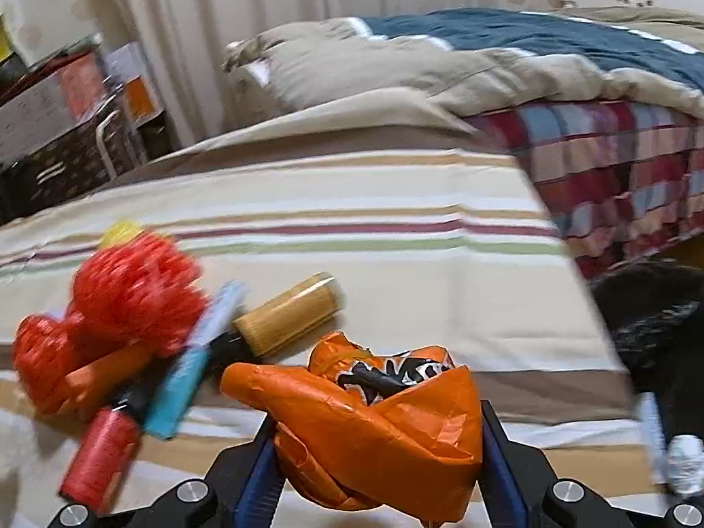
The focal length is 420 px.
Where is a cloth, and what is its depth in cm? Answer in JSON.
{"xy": [355, 228], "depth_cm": 28.3}
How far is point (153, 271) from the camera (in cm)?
17.6
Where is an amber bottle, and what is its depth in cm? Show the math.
Location: (290, 321)
Endpoints: (209, 362), (338, 288)
Size in pixels = √((338 − 209)² + (362 − 288)²) = 149 px
Actual size ≈ 7.4 cm
Distance = focal length × actual size ÷ size in pixels = 420 × 7.4 ÷ 149 = 20.9 cm
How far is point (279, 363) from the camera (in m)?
0.201
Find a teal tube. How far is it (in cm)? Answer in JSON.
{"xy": [192, 365], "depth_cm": 19.3}
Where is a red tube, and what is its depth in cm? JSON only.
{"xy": [100, 457], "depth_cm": 14.6}
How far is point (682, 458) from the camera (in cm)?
28.5
